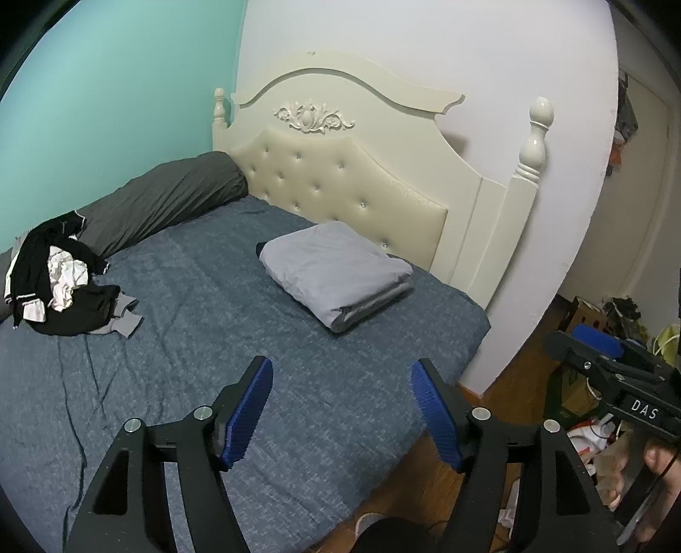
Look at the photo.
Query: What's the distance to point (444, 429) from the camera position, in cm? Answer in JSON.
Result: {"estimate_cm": 8.0}
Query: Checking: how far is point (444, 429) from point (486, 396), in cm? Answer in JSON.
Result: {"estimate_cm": 119.3}
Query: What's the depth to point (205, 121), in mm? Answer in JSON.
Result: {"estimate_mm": 1064}
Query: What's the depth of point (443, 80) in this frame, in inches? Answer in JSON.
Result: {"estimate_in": 20.7}
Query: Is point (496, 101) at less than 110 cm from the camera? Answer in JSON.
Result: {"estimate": true}
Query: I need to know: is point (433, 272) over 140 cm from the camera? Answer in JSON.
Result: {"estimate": false}
